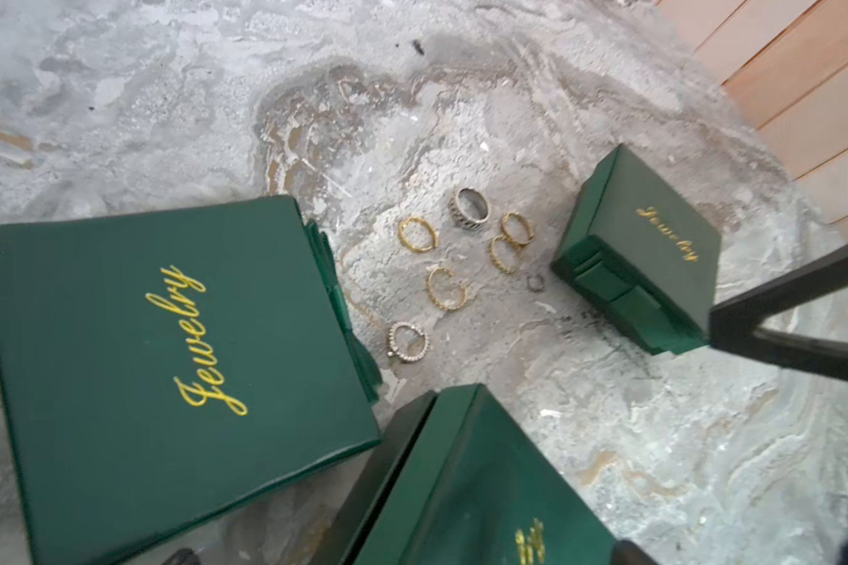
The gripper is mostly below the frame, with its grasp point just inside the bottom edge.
Relative to the jaws and in their own frame, the small green box at pixel (640,248) is 11.9 cm to the right, 2.4 cm up and 14.4 cm forward.
